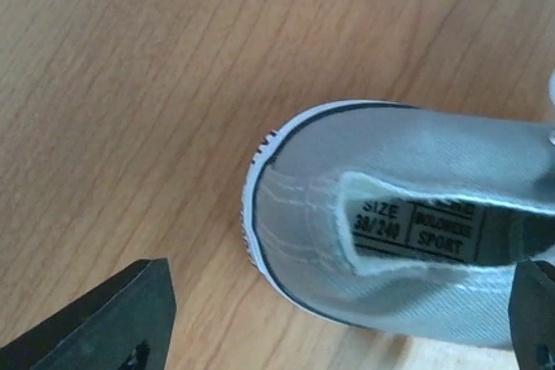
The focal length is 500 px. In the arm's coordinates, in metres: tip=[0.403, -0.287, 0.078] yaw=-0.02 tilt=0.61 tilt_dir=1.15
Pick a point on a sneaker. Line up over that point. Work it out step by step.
Sneaker: pixel (391, 216)
Spot straight below the gripper: (328, 278)
Error right in the picture ≈ 0.029 m
Error up in the picture ≈ 0.010 m
Picture right, in the arm's axes = (cos(yaw), sin(yaw)) = (cos(-0.02), sin(-0.02)) = (1.000, -0.020)
Picture up, in the arm's axes = (-sin(yaw), cos(yaw)) = (0.020, 1.000)
Move = error right × picture right + error up × picture up = 0.029 × (1.000, -0.020) + 0.010 × (0.020, 1.000) = (0.029, 0.009) m
New position = tip + move = (0.403, -0.287) + (0.029, 0.009) = (0.432, -0.278) m
Length of the move = √(0.029² + 0.009²) = 0.030 m
Lined up to begin with (within 0.02 m)? 0.030 ≥ 0.02, so no
